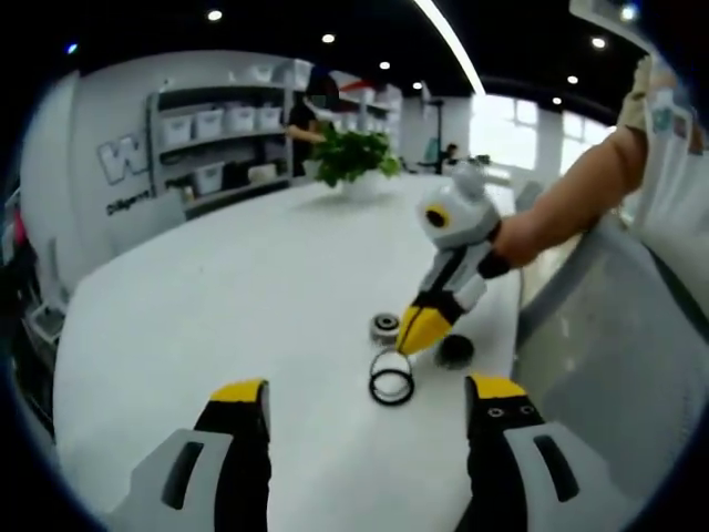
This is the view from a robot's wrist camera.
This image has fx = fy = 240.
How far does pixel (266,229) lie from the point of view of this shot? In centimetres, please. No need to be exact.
approx. 65 centimetres
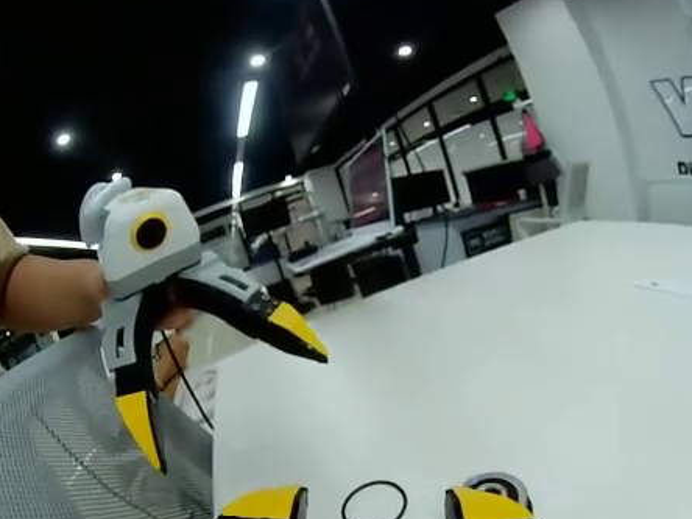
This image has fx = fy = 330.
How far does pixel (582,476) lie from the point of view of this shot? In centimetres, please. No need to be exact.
approx. 12 centimetres
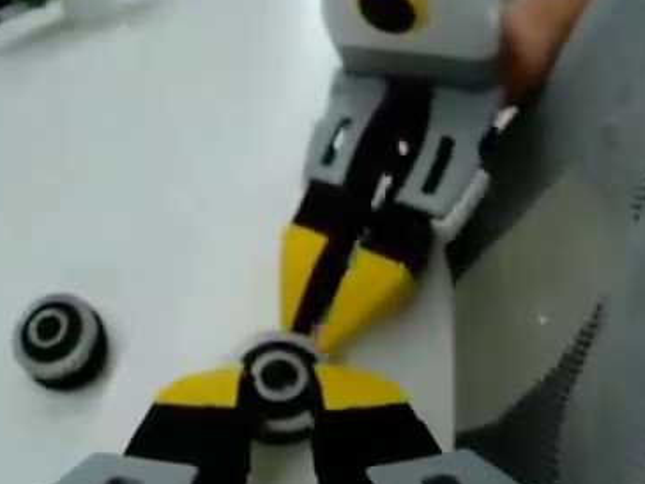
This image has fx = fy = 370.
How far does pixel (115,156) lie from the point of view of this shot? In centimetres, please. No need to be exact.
approx. 24 centimetres
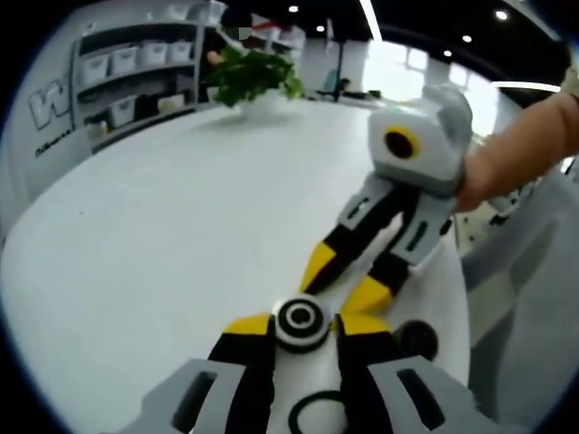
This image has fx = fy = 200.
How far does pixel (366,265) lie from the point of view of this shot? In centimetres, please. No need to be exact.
approx. 19 centimetres
